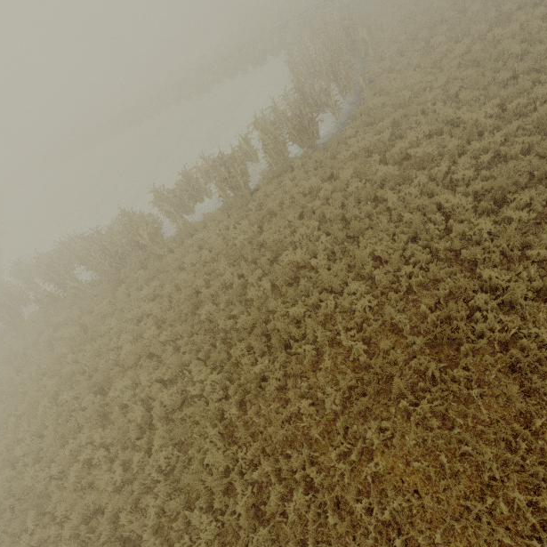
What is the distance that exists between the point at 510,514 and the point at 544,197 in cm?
687

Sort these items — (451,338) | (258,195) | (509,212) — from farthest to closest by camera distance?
(258,195) → (509,212) → (451,338)

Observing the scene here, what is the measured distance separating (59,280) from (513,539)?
754 inches

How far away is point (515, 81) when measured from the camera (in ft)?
32.4

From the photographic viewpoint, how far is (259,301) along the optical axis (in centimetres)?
939

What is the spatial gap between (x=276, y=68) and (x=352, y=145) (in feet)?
59.0

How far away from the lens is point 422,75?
40.2 feet

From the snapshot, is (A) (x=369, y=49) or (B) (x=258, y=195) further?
(A) (x=369, y=49)

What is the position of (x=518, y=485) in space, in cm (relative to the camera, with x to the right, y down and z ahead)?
(405, 349, 474)

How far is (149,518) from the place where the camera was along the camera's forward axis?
22.1 ft

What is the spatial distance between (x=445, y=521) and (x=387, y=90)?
50.6ft

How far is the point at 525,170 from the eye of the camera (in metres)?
7.55

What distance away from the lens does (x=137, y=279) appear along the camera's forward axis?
44.1 ft

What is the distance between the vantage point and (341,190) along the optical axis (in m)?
10.8

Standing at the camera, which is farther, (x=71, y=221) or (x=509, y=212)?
(x=71, y=221)

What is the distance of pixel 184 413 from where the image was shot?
7.68 meters

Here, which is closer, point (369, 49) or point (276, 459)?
point (276, 459)

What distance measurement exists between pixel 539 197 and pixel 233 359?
8.96m

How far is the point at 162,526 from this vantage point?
6824 mm

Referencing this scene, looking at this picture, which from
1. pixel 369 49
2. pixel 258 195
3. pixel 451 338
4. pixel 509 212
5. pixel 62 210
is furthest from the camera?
pixel 62 210
